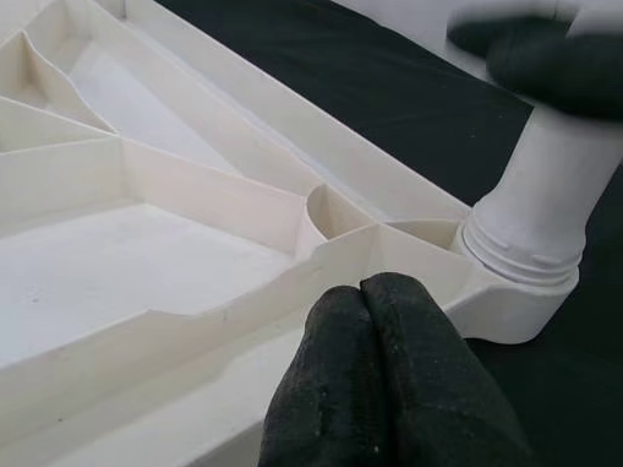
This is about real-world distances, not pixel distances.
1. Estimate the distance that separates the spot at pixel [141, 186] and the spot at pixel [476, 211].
14.3 cm
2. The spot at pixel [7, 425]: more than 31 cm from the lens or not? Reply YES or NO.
NO
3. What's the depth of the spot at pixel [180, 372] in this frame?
15.8 cm
